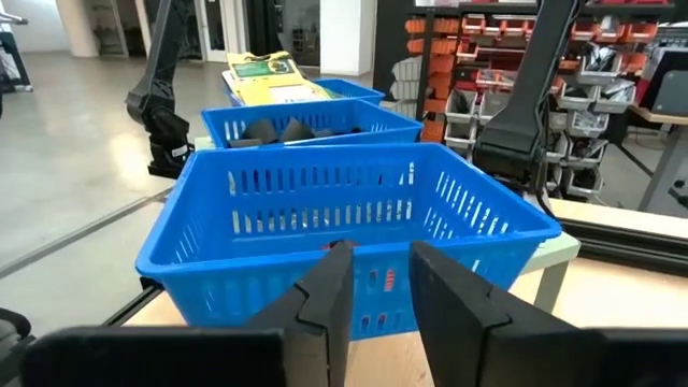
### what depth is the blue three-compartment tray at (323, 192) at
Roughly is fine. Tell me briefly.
Roughly 0.2 m.

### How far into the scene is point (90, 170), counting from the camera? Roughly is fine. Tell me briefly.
Depth: 2.7 m.

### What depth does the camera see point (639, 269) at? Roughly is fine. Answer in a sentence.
It's 0.4 m away.

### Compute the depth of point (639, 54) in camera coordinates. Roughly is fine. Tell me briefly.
About 1.6 m.

